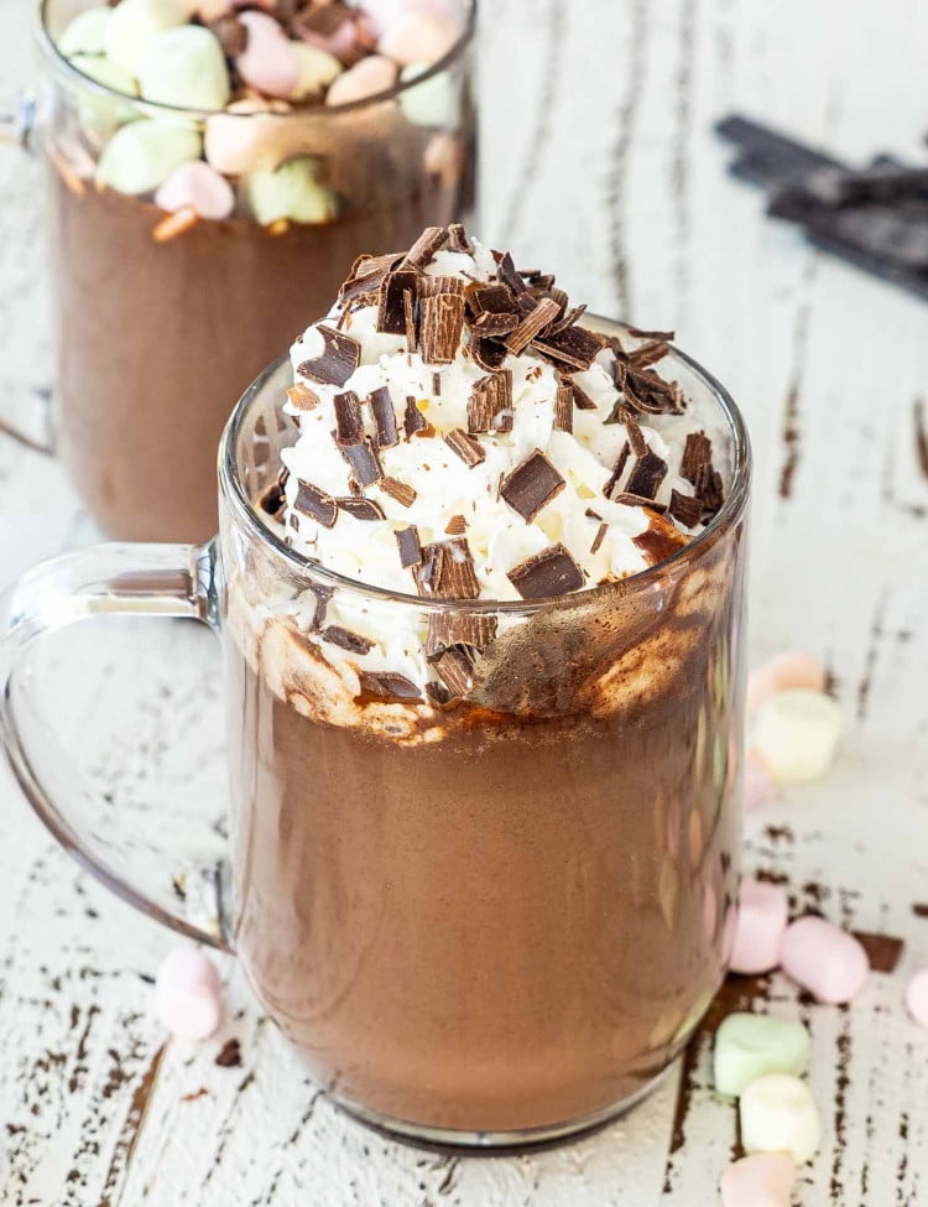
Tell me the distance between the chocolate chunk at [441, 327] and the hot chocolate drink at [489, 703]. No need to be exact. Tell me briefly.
I'd say 6 centimeters.
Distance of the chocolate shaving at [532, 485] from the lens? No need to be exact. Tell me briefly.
Estimated at 43 centimeters.
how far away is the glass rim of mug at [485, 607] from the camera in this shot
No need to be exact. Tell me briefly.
Its depth is about 41 centimeters.
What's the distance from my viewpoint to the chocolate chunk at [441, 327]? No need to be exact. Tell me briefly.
Depth: 44 centimeters.
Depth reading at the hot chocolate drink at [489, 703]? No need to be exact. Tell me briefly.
Estimated at 43 centimeters.
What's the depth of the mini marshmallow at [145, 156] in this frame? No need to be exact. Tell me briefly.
55 centimeters or so.
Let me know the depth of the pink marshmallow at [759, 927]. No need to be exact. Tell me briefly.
Somewhere near 53 centimeters.
